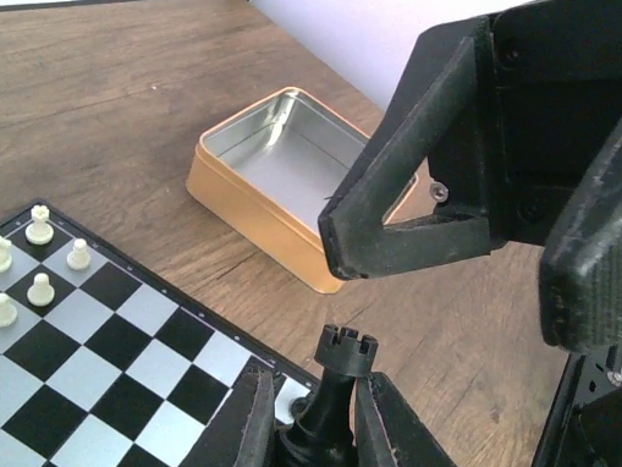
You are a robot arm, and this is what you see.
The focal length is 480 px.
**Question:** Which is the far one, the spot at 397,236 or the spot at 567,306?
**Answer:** the spot at 397,236

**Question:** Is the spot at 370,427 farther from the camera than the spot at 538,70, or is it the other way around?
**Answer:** the spot at 538,70

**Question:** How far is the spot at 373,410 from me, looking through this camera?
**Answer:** 2.9 inches

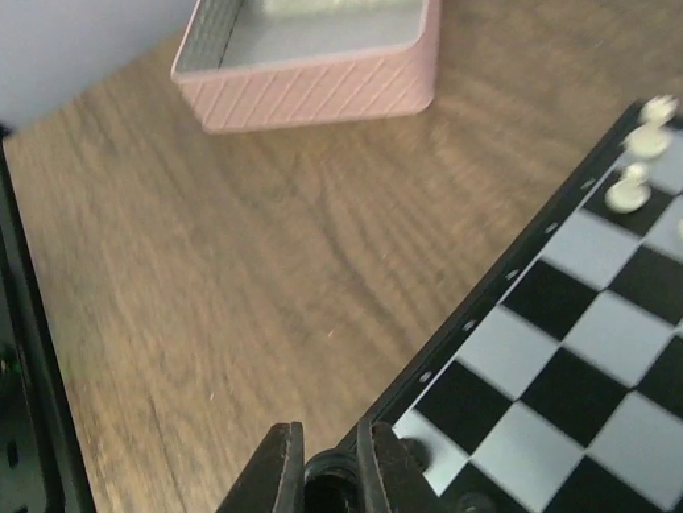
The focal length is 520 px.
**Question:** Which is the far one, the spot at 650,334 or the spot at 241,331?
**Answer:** the spot at 241,331

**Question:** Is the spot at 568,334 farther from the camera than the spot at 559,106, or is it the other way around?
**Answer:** the spot at 559,106

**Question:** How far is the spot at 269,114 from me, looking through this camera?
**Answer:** 14.0 inches

